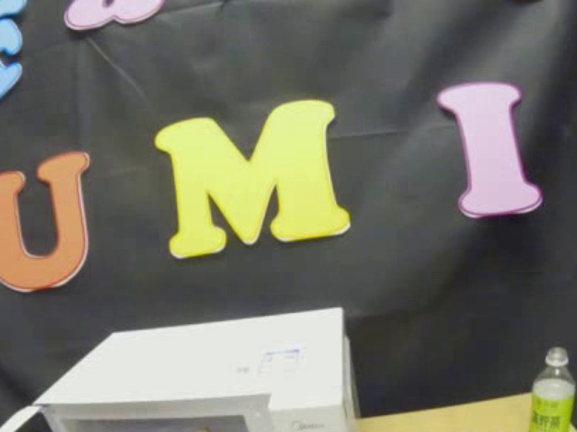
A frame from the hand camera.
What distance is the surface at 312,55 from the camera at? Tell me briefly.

0.89 meters from the camera.

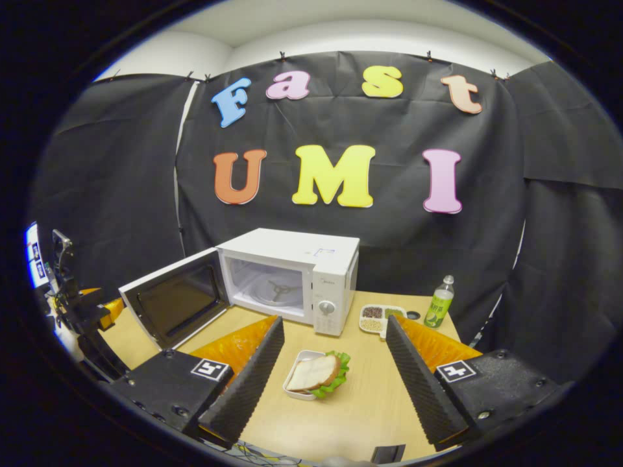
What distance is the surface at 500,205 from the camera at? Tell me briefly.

0.64 meters from the camera.

